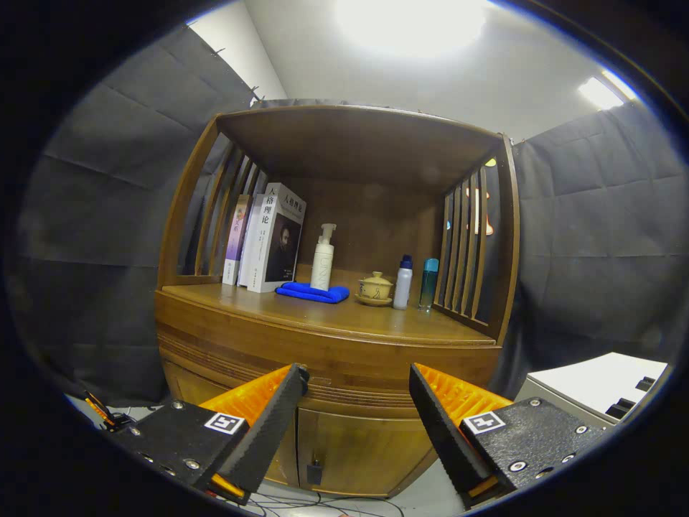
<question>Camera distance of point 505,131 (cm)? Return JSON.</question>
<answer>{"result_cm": 108.5}</answer>
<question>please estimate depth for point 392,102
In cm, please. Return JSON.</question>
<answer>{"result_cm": 117.0}</answer>
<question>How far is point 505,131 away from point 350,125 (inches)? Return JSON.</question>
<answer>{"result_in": 58.7}</answer>
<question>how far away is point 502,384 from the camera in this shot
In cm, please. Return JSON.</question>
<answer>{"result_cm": 84.8}</answer>
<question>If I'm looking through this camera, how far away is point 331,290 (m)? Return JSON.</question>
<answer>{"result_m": 0.528}</answer>
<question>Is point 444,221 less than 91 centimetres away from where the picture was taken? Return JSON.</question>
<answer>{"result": true}</answer>
